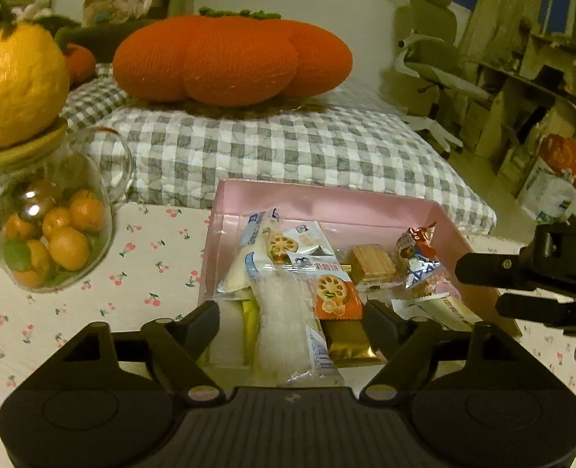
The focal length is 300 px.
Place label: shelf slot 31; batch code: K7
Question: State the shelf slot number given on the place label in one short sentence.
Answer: The shelf slot number is 31.

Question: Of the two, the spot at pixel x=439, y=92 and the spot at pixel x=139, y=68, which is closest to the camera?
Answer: spot at pixel x=139, y=68

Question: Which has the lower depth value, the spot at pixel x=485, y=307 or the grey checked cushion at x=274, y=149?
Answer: spot at pixel x=485, y=307

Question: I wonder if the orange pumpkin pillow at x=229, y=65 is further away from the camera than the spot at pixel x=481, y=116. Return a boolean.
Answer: false

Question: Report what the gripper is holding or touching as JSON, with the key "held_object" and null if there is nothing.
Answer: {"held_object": "clear plastic packet with pale contents"}

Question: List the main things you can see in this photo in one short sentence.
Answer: There is a pink box of packaged snacks, a glass jug of small orange fruits, an orange pumpkin-shaped cushion, a checked cushion, an office chair and a black gripper.

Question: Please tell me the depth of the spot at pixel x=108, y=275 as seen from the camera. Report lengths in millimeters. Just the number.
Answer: 233

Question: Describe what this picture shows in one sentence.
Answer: A black gripper has a clear packet between its fingers at a pink box of wrapped snacks on a floral-patterned surface, with cushions and a jug of fruit nearby.

